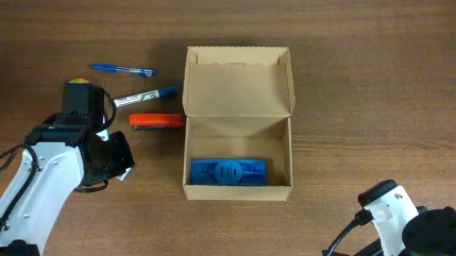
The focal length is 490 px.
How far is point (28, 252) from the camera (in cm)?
43.5
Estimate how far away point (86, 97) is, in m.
0.688
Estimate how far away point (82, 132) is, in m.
0.618
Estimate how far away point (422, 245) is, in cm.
43.7
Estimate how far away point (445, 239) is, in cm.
42.9
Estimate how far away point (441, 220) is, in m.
0.450
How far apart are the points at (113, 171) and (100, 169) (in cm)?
5.3
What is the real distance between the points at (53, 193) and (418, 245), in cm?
38.0
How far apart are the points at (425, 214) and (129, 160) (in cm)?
48.0
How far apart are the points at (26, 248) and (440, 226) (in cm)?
37.8
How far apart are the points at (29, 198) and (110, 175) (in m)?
0.284
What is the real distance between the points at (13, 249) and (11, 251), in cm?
0.3
